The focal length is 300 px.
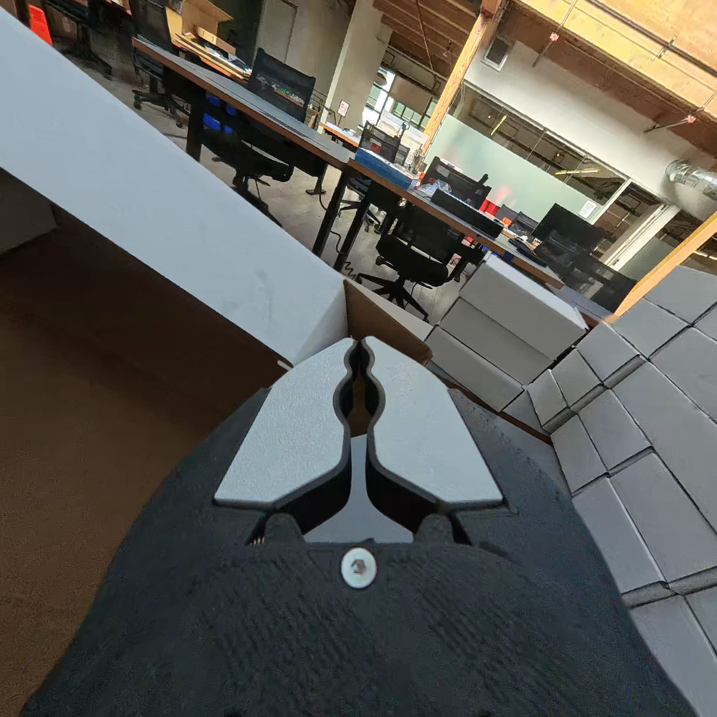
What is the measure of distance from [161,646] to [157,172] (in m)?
0.131

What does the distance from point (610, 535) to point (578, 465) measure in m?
0.095

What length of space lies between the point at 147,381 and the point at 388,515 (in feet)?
0.770

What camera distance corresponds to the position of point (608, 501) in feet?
1.064

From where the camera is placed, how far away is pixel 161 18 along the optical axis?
2.975m

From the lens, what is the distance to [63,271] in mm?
194

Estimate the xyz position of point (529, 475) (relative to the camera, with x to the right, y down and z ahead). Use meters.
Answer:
(0.039, 0.027, 0.069)

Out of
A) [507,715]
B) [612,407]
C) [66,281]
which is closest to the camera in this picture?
[507,715]

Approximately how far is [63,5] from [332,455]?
5.828 metres

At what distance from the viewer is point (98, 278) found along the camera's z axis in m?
0.194

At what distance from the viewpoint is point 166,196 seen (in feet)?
0.347

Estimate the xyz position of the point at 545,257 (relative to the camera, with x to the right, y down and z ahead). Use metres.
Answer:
(2.110, -1.142, 3.389)

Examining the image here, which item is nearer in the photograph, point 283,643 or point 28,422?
point 283,643

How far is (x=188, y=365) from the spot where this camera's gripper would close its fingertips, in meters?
0.143

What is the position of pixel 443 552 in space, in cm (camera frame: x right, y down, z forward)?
(1.5, 3.3, 5.2)

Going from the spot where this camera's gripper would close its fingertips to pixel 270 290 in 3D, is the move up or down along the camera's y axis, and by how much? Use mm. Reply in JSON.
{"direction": "up", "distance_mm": 20}

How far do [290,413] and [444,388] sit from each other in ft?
0.158

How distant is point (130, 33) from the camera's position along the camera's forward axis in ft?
12.522

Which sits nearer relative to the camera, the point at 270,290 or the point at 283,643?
the point at 283,643

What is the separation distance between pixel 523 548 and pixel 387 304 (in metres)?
0.534

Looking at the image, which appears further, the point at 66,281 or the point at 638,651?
the point at 66,281

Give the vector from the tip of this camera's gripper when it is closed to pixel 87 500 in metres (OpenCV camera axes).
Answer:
(-0.153, 0.088, 0.025)

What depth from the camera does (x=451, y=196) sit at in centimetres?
156.0

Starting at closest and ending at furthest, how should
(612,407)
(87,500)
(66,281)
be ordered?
(87,500) → (66,281) → (612,407)

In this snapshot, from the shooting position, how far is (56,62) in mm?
99

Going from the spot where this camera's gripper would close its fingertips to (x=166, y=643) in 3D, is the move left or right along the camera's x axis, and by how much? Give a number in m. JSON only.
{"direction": "left", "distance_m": 0.027}

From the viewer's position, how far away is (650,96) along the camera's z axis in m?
4.755
